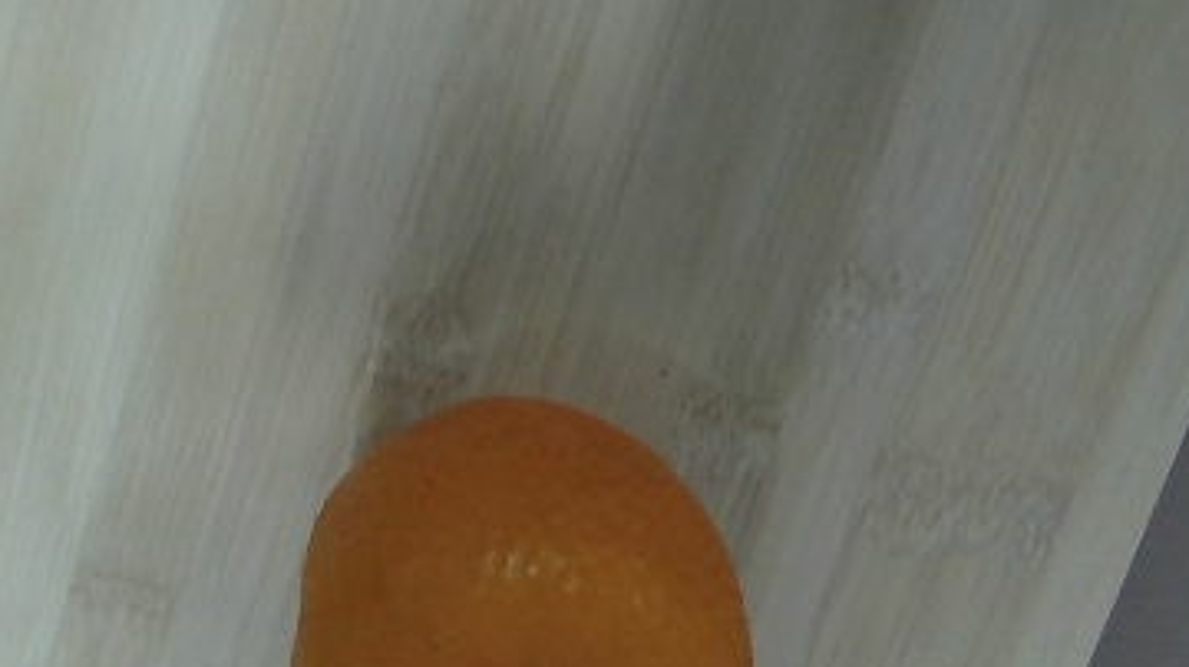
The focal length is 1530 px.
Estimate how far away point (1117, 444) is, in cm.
28.2
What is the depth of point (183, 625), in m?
0.281
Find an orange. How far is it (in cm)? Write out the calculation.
Location: (523, 662)
Edge pixels: (295, 652), (751, 652)
Apparent size = 751 - 295 = 456 px
Real size ≈ 6.6 cm
Distance = focal length * real size / apparent size = 1530 * 6.6 / 456 = 22.1 cm
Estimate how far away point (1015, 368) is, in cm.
27.7
